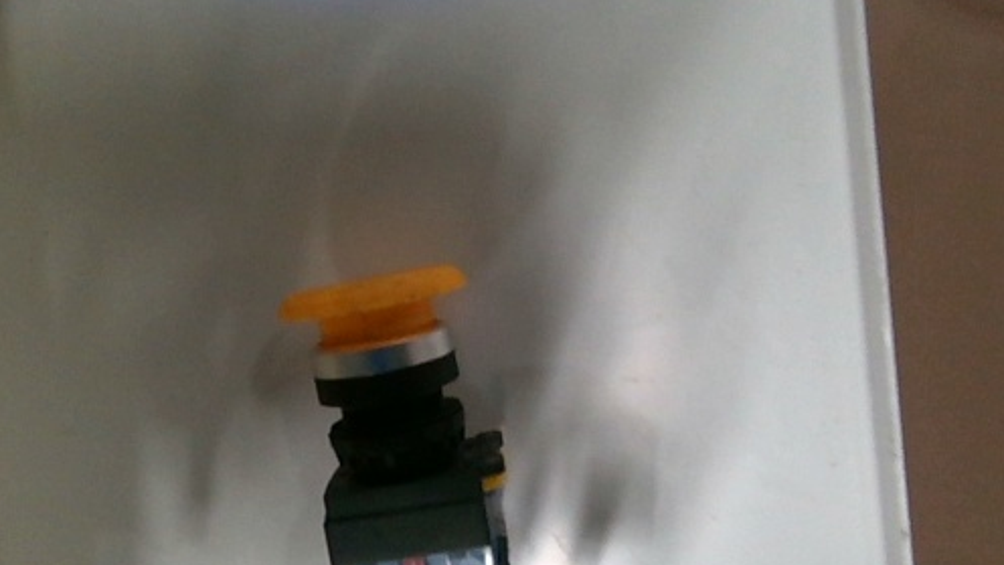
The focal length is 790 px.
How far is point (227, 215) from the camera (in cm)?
18.0
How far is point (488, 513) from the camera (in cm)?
15.4
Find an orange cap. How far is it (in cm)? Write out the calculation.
Location: (385, 308)
Edge pixels: (369, 277), (382, 343)
Apparent size = √((382 - 369)² + (343 - 277)²) = 67 px
Actual size ≈ 1.3 cm
Depth = focal length × actual size / apparent size = 790 × 1.3 / 67 = 15.3 cm
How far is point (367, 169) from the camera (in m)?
0.177
